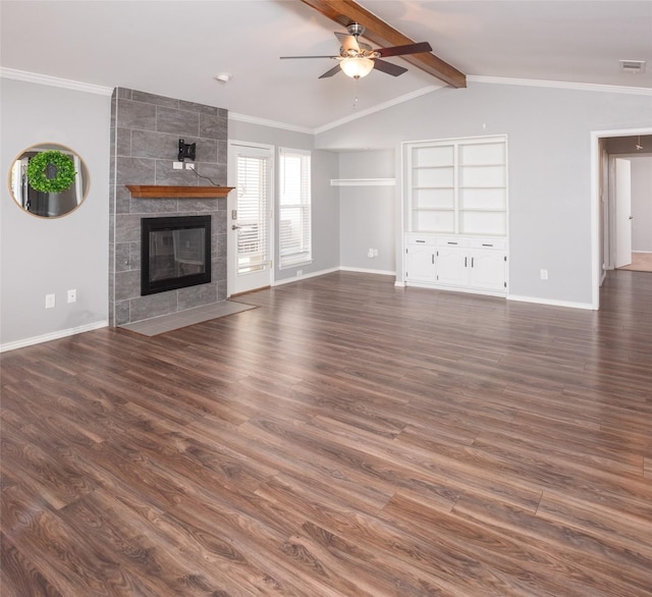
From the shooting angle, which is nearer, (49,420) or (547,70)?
(49,420)

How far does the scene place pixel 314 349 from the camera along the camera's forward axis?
4582 mm

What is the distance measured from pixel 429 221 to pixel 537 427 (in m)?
5.29

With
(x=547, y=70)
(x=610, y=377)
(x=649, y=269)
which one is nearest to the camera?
(x=610, y=377)

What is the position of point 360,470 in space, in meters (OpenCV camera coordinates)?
(0.18, 0.90, 2.56)

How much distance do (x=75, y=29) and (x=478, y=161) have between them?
5386 millimetres

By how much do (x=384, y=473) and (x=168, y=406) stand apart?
162cm

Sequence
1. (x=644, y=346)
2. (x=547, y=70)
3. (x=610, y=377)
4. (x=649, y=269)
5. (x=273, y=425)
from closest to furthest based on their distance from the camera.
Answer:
(x=273, y=425) < (x=610, y=377) < (x=644, y=346) < (x=547, y=70) < (x=649, y=269)

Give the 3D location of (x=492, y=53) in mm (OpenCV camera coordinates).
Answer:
(1772, -2607, 5164)

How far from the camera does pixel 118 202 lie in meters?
5.30

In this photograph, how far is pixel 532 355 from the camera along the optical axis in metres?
4.39

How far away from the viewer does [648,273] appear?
28.3 ft

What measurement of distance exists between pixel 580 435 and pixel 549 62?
4.05 meters

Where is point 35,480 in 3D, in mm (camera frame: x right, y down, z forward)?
(-1472, 921, 2457)

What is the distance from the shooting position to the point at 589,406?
328 cm

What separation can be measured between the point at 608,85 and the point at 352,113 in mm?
3605

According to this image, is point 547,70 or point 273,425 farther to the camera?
point 547,70

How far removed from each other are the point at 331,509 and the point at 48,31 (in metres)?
4.20

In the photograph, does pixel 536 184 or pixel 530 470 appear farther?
pixel 536 184

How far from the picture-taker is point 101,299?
5402 millimetres

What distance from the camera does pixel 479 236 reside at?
706 cm

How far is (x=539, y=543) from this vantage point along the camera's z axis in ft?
6.52

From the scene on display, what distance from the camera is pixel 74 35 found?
4.03 m
